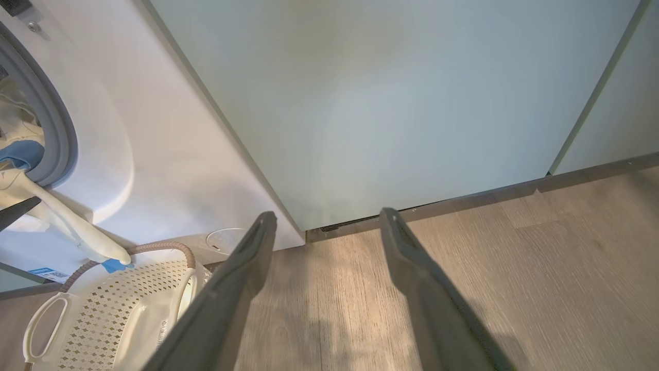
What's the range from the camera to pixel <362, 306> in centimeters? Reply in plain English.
Depth: 42.8 centimetres.
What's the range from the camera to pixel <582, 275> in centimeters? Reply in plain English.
Depth: 38.1 centimetres.
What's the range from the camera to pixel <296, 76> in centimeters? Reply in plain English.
Depth: 23.3 centimetres.
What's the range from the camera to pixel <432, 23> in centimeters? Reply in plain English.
Depth: 21.1 centimetres.
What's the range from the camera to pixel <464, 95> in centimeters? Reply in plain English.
Depth: 27.0 centimetres.
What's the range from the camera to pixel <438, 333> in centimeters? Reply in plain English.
Depth: 6.3 centimetres.
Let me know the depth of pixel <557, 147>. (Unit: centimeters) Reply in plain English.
Roughly 35.3 centimetres.
